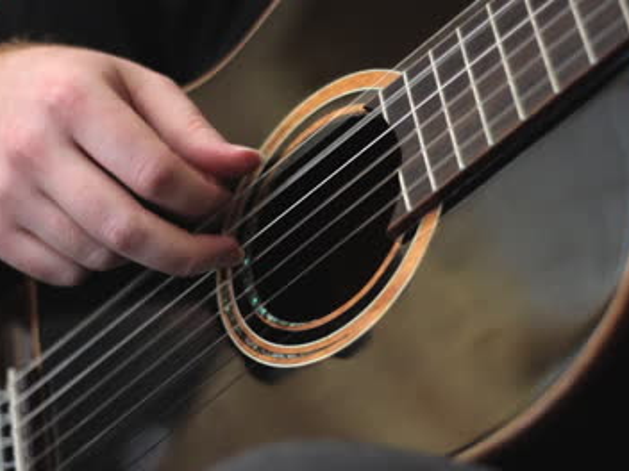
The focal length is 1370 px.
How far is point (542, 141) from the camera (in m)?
0.562
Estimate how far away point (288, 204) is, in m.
0.674
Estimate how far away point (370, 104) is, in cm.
64.8
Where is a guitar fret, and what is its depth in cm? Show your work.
Position in the image: (460, 100)
Edges: (445, 40), (472, 161)
Apparent size = √((472 - 445)² + (161 - 40)²) = 124 px
Actual size ≈ 5.4 cm
Distance = focal length · actual size / apparent size = 1370 · 5.4 / 124 = 59.7 cm
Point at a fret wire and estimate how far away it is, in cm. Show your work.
Position in the image: (445, 111)
Edges: (429, 50), (461, 168)
Apparent size = √((461 - 429)² + (168 - 50)²) = 122 px
Actual size ≈ 5.2 cm
Distance = focal length · actual size / apparent size = 1370 · 5.2 / 122 = 58.4 cm
